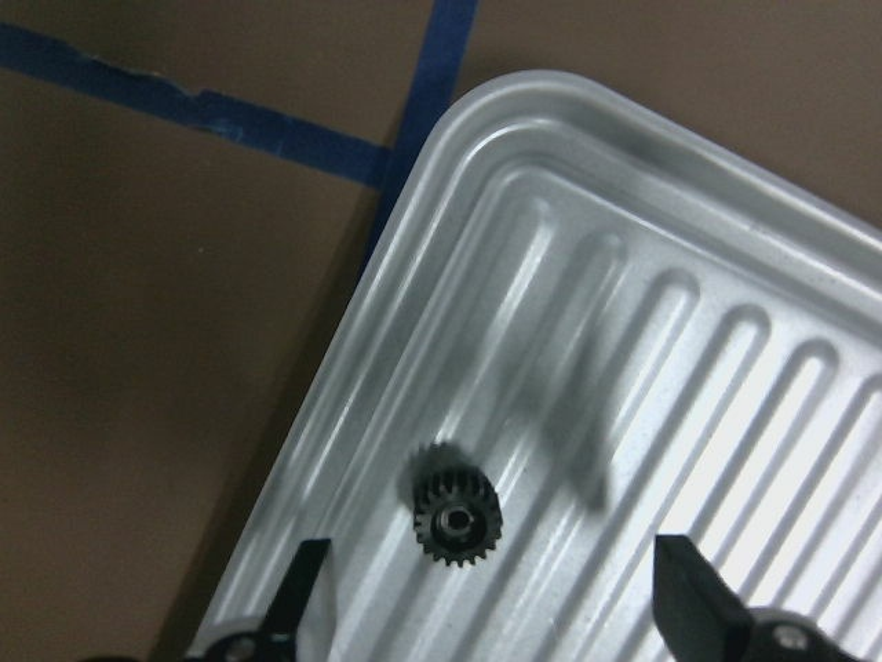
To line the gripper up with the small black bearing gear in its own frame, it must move 1 cm up.
